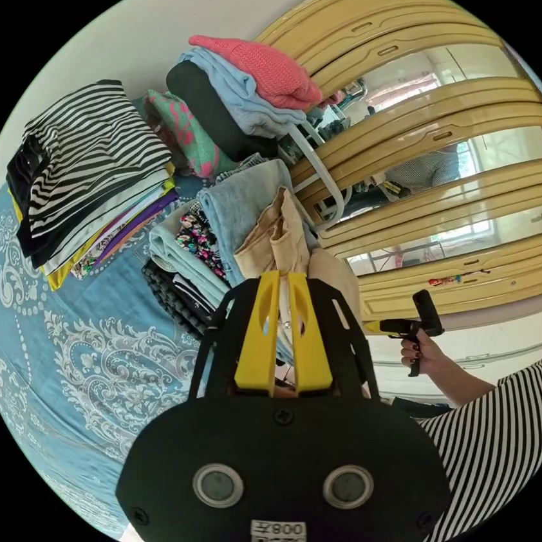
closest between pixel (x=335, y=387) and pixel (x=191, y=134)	pixel (x=335, y=387)
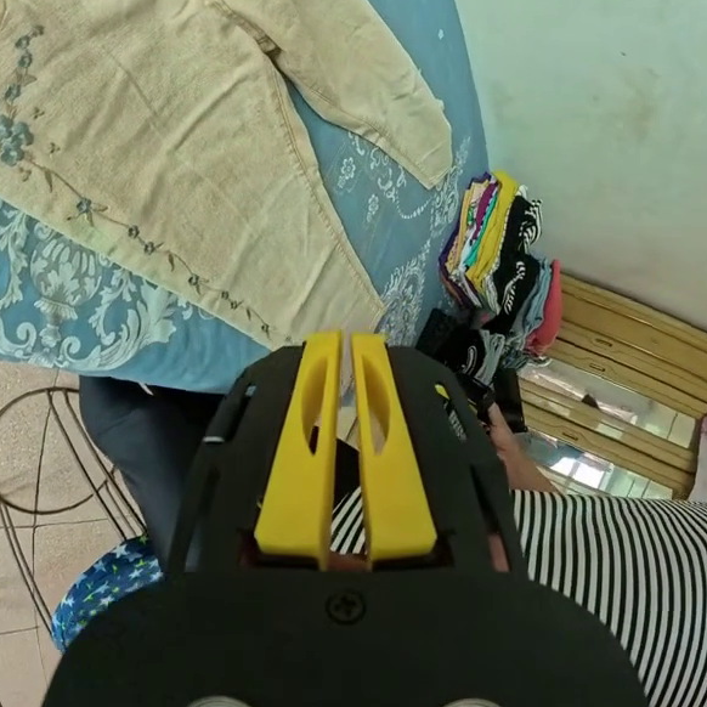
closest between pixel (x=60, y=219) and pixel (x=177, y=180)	pixel (x=60, y=219)
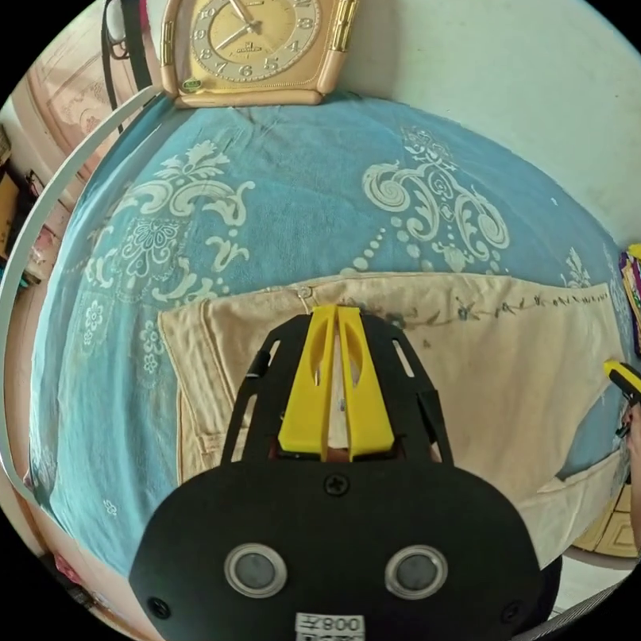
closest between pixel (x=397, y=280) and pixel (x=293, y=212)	pixel (x=397, y=280)
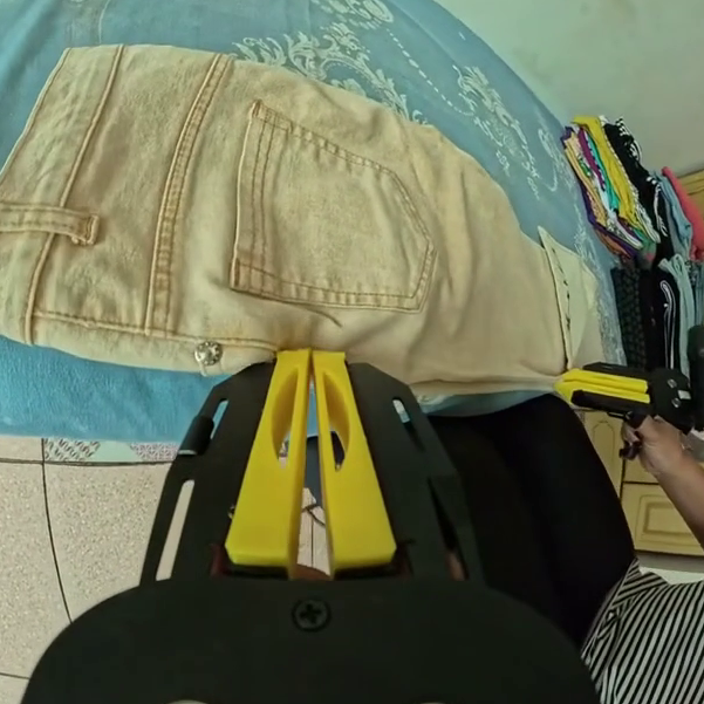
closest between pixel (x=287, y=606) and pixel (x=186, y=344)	pixel (x=287, y=606)
